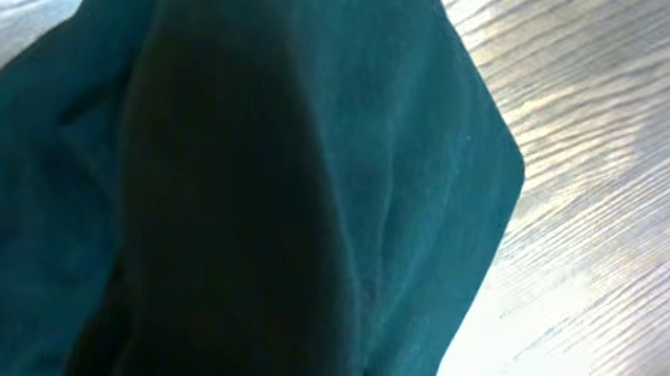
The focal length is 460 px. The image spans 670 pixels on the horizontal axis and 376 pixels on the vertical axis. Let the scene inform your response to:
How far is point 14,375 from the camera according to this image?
0.615ft

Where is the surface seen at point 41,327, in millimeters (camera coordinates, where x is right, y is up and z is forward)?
(-121, -57, 183)

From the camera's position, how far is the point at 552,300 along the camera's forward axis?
31.7 centimetres

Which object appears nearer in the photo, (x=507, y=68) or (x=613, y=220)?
(x=507, y=68)

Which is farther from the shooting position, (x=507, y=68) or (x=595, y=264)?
(x=595, y=264)

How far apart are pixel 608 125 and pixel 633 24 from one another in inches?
2.32

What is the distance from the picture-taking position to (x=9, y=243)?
0.580 feet

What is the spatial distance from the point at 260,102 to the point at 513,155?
7.95 inches

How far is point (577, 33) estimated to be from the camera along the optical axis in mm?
265

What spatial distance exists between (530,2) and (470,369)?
8.94 inches

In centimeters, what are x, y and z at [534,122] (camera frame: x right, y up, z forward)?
(11.5, 3.7, 27.1)

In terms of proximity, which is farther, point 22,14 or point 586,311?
point 586,311

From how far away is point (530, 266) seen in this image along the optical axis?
0.985 feet

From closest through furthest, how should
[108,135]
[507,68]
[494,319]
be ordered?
1. [108,135]
2. [507,68]
3. [494,319]

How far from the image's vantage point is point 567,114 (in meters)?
0.278

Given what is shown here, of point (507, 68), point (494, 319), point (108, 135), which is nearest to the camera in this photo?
point (108, 135)

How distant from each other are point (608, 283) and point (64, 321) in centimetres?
34.2

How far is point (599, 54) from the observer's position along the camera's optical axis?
27.5cm

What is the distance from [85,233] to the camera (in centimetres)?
17.9

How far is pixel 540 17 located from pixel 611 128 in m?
0.092

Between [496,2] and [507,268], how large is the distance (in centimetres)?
15.8

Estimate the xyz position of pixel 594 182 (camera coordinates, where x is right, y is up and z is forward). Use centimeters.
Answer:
(16.6, 0.3, 30.1)

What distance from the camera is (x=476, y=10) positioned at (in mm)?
239
